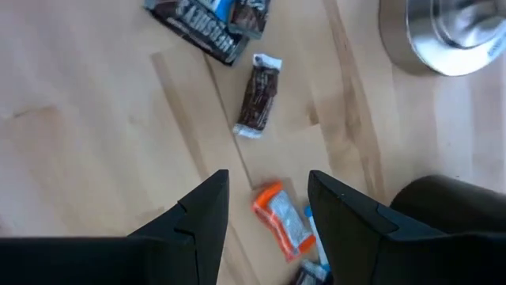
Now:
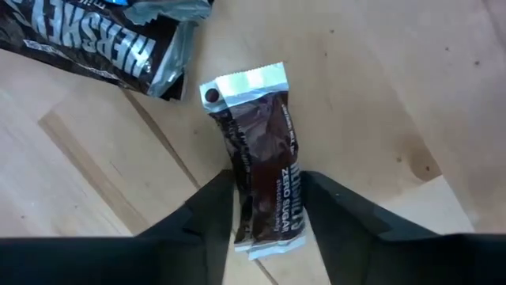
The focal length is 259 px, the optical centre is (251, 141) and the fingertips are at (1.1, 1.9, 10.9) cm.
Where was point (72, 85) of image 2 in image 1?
[177, 43]
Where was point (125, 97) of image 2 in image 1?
[203, 58]
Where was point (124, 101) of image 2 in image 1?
[202, 60]
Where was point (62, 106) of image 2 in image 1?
[167, 52]
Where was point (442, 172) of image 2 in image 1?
[319, 122]
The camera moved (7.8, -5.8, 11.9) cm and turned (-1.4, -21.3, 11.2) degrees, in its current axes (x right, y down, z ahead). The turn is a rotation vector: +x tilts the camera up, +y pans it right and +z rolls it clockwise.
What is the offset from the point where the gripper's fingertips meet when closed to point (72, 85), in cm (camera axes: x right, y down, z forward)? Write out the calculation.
Match in image 1: (177, 43)
Lens distortion: small
Corrected for the turn = (177, 43) rotated by (1.4, 21.3, -11.2) degrees = (257, 47)
Disparity in x = 257 - 72 = 185 px
Pixels from centre = 257 - 251 = 6 px
Depth = (focal length · move right - pixels from centre · move ahead) / disparity = (259 · 7.8 - 6 · 11.9) / 185 = (2020.2 - 71.4) / 185 = 1948.8 / 185 = 10.5 cm
Right of the camera = (x - centre x) · depth / focal length = (72 - 251) · 10.5 / 259 = -7.3 cm
Down from the camera = (y - centre y) · depth / focal length = (85 - 141) · 10.5 / 259 = -2.3 cm
Offset = (right, down, depth) - fingertips = (-7.3, -2.3, 10.5) - (1.1, 1.9, 10.9) = (-8.4, -4.2, -0.4) cm
Between the fingers? no
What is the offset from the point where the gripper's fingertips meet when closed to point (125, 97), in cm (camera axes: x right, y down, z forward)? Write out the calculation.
Match in image 1: (203, 58)
Lens distortion: small
Corrected for the turn = (203, 58) rotated by (1.4, 21.3, -11.2) degrees = (284, 53)
Disparity in x = 284 - 125 = 159 px
Pixels from centre = 284 - 251 = 33 px
Depth = (focal length · move right - pixels from centre · move ahead) / disparity = (259 · 7.8 - 33 · 11.9) / 159 = (2020.2 - 392.7) / 159 = 1627.5 / 159 = 10.2 cm
Right of the camera = (x - centre x) · depth / focal length = (125 - 251) · 10.2 / 259 = -5.0 cm
Down from the camera = (y - centre y) · depth / focal length = (97 - 141) · 10.2 / 259 = -1.7 cm
Offset = (right, down, depth) - fingertips = (-5.0, -1.7, 10.2) - (1.1, 1.9, 10.9) = (-6.1, -3.6, -0.7) cm
Between the fingers? no
